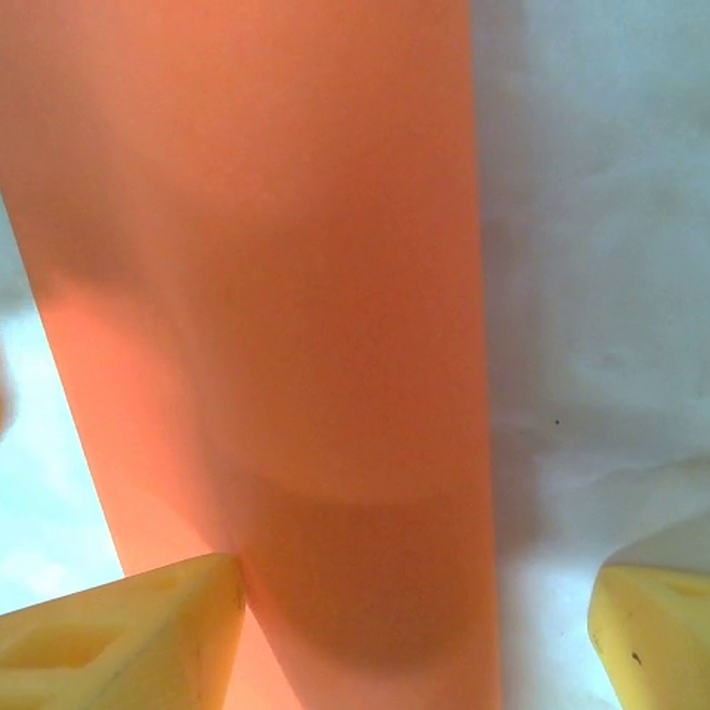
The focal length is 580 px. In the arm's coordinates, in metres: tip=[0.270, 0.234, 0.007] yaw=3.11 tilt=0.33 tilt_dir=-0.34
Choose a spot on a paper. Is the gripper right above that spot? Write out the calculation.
Paper: pixel (264, 296)
Where the gripper would land: (428, 581)
Offset right in the picture ≈ -0.022 m
Offset up in the picture ≈ 0.046 m
Picture right, in the arm's axes = (cos(yaw), sin(yaw)) = (cos(3.11), sin(3.11)) = (-1.000, 0.032)
Picture up, in the arm's axes = (-sin(yaw), cos(yaw)) = (-0.032, -1.000)
Move = offset right × picture right + offset up × picture up = -0.022 × (-1.000, 0.032) + 0.046 × (-0.032, -1.000) = (0.021, -0.047) m
New position = tip + move = (0.270, 0.234) + (0.021, -0.047) = (0.291, 0.187) m
Length of the move = √(0.021² + (-0.047)²) = 0.051 m
Lined up (within 0.02 m)? 0.051 ≥ 0.02, so no
